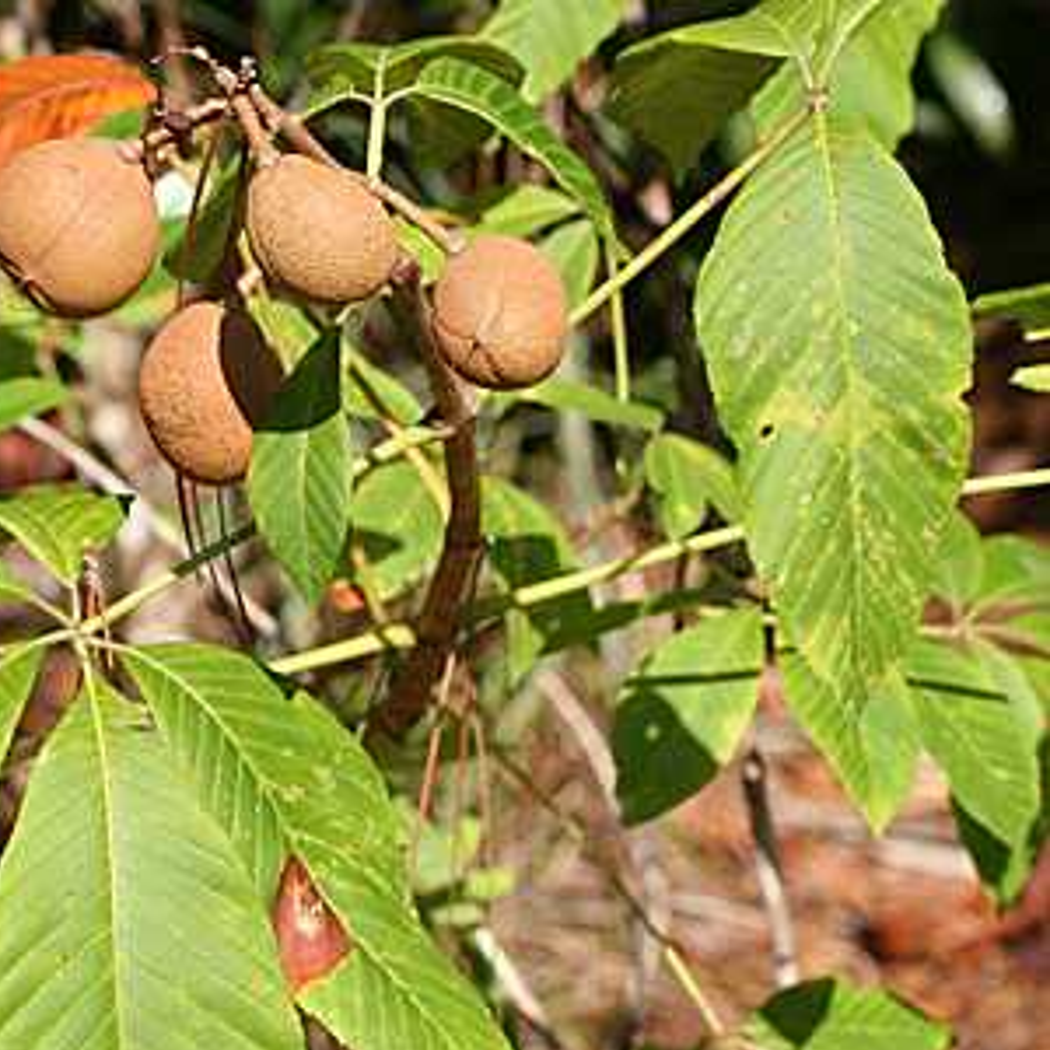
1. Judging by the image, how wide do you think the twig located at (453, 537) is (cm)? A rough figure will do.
1
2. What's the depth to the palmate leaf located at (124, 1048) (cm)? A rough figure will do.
62
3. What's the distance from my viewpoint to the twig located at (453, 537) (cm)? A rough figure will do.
73
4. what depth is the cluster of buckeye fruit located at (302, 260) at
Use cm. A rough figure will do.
62
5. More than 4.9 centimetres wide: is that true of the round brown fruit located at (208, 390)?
no
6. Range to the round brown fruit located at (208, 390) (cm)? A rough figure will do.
66
